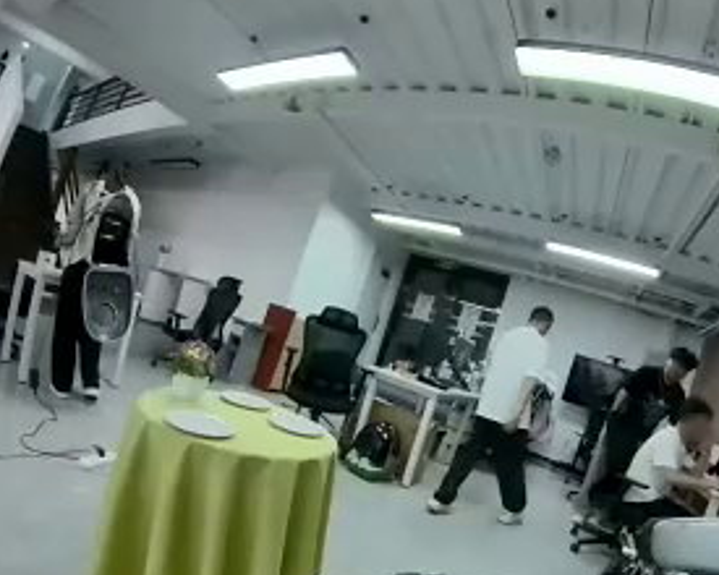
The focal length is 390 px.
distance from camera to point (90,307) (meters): 2.33
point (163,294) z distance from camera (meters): 5.11
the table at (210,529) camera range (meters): 0.66
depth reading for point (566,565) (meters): 1.76
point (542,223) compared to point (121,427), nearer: point (121,427)
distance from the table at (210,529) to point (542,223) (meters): 4.50
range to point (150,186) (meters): 6.33
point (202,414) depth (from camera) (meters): 0.84
